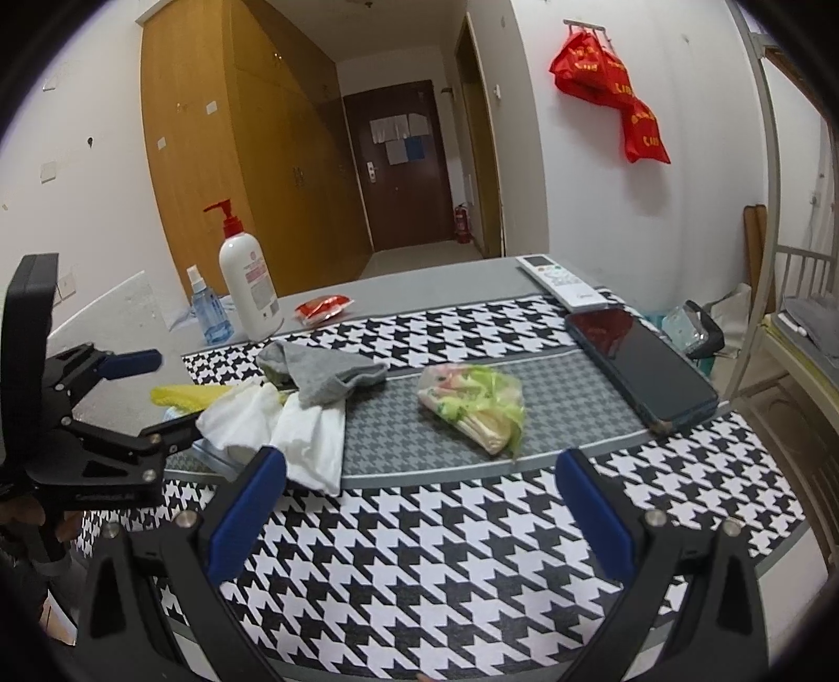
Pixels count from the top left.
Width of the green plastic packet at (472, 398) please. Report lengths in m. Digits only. 0.046
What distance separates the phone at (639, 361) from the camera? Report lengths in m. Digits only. 0.220
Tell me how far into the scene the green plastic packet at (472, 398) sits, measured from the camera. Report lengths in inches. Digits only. 7.9
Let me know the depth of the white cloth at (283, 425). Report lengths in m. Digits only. 0.190
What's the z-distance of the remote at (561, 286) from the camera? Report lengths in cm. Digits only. 34.8
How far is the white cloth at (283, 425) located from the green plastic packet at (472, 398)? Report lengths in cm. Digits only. 12.3
